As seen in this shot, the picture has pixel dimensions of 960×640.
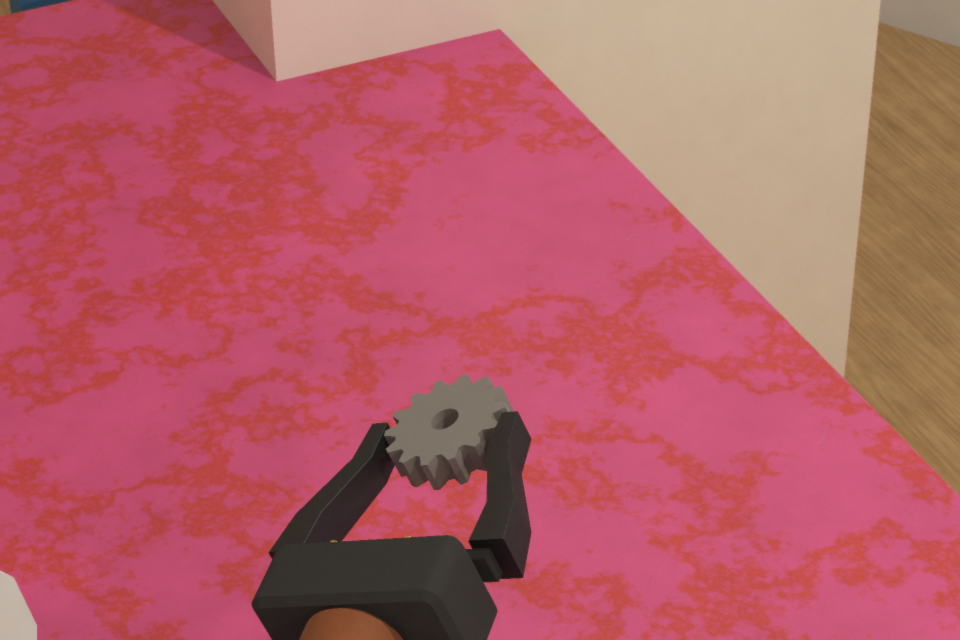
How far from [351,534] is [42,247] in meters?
0.322

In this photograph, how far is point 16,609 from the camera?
67.8 centimetres

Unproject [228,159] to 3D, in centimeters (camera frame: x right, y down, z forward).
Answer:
(-15.5, -9.9, 144.8)

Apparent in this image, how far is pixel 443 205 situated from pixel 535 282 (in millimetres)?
98

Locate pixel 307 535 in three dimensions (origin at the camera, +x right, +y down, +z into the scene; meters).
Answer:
(-0.071, 0.088, 0.959)

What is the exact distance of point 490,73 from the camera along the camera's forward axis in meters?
1.530

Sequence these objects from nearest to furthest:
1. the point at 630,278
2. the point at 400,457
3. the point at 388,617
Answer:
the point at 388,617 < the point at 400,457 < the point at 630,278

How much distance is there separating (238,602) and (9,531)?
0.427 feet

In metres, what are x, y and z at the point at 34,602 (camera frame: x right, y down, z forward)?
(-0.213, 0.135, 1.123)

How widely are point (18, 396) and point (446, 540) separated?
1.395ft

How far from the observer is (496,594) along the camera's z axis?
1123mm

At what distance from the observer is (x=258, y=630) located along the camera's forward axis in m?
1.105

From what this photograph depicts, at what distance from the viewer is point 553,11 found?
5.217 ft

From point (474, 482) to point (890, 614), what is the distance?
221mm

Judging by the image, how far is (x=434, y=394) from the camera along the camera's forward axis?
1.007 metres

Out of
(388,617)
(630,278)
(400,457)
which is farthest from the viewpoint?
(630,278)

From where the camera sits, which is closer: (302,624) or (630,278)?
(302,624)

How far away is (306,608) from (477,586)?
0.220 ft

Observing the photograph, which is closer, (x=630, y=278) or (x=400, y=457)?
(x=400, y=457)

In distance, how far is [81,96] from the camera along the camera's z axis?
1.513 meters

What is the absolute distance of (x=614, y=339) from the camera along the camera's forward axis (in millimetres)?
1289

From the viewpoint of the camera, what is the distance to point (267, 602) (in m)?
0.917
